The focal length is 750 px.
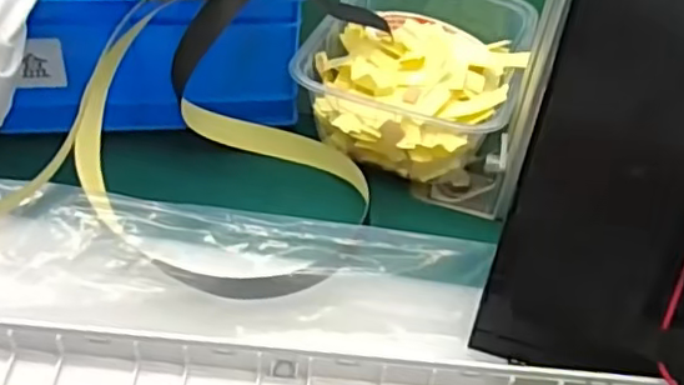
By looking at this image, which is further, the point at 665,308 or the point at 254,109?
the point at 254,109

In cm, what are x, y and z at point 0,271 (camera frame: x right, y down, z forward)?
(-14.6, 3.3, 32.2)

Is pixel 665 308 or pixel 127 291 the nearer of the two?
pixel 665 308

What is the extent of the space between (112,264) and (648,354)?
0.722 ft

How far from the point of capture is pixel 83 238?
0.33 meters

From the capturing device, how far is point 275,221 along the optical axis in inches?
13.14

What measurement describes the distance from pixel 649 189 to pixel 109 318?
219 mm

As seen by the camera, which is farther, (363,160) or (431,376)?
(363,160)

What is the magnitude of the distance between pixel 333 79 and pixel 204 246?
0.427 feet

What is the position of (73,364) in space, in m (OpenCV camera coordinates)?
(-0.107, 0.067, 0.303)

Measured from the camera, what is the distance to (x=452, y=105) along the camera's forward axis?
0.40 m

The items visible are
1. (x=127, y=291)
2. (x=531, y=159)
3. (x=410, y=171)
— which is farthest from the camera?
(x=410, y=171)

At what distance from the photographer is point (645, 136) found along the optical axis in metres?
0.26

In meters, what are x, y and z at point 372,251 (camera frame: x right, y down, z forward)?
(0.013, 0.025, 0.332)

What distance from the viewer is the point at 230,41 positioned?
0.38 metres

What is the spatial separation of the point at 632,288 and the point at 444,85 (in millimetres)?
153

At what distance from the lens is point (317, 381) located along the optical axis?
0.31 meters

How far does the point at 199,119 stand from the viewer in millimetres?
386

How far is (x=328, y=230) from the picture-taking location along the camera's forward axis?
1.097 ft

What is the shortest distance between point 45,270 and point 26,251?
1.3 centimetres

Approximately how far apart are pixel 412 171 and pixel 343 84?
0.06 meters

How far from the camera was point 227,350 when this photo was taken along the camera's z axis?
302 millimetres

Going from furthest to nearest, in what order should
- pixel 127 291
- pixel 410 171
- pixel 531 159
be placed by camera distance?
pixel 410 171 → pixel 127 291 → pixel 531 159
